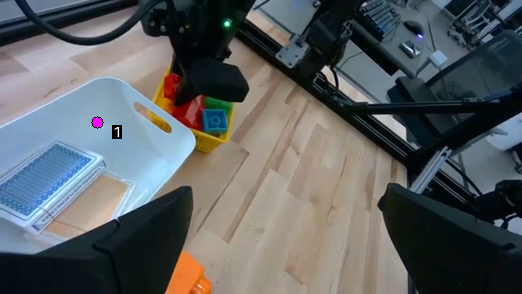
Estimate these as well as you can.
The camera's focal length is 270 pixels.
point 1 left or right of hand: Left
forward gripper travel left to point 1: 23.6 centimetres
